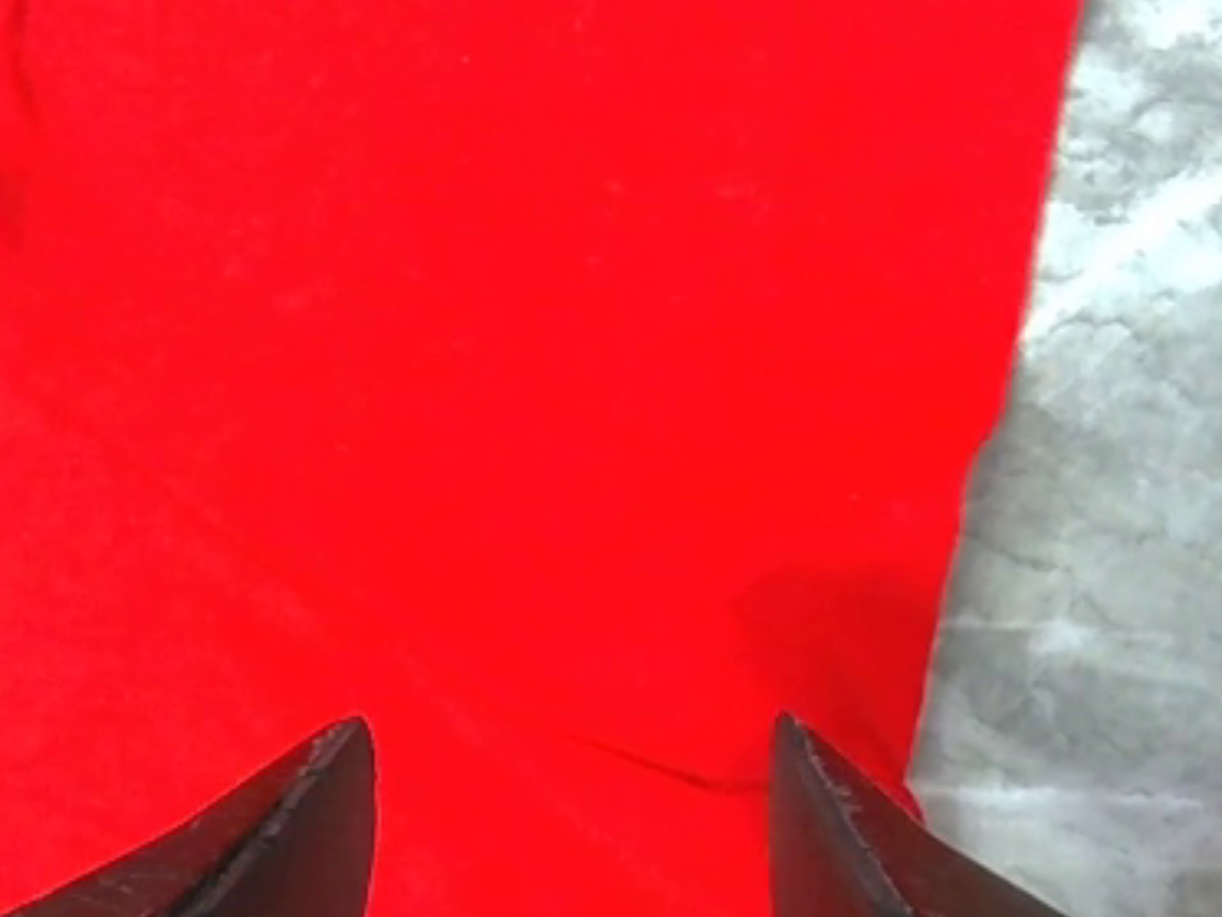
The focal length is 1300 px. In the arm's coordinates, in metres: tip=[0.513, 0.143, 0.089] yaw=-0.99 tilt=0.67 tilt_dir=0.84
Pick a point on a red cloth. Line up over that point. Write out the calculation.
Red cloth: pixel (428, 267)
Going straight down, the gripper lands at: (665, 608)
Offset right in the picture ≈ -0.040 m
Offset up in the picture ≈ 0.055 m
Picture right, in the arm's axes = (cos(yaw), sin(yaw)) = (cos(-0.99), sin(-0.99)) = (0.549, -0.836)
Picture up, in the arm's axes = (-sin(yaw), cos(yaw)) = (0.836, 0.549)
Move = offset right · picture right + offset up · picture up = -0.040 · (0.549, -0.836) + 0.055 · (0.836, 0.549) = (0.024, 0.064) m
New position = tip + move = (0.513, 0.143) + (0.024, 0.064) = (0.537, 0.207) m
Length of the move = √(0.024² + 0.064²) = 0.068 m
Lined up already (within 0.02 m)? 0.068 ≥ 0.02, so no
